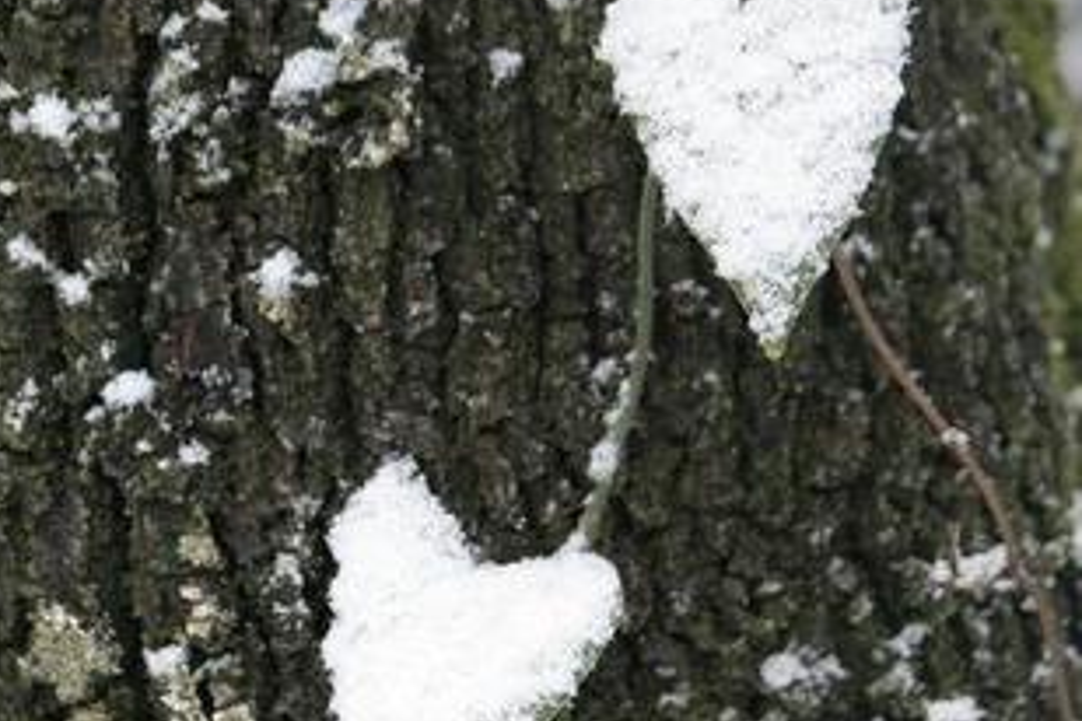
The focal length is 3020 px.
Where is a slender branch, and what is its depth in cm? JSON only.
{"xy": [635, 369], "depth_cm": 52.1}
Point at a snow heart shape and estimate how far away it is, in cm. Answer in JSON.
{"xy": [442, 659], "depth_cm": 51.4}
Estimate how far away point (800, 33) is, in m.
0.495
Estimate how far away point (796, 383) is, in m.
0.541
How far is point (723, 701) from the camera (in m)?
0.545
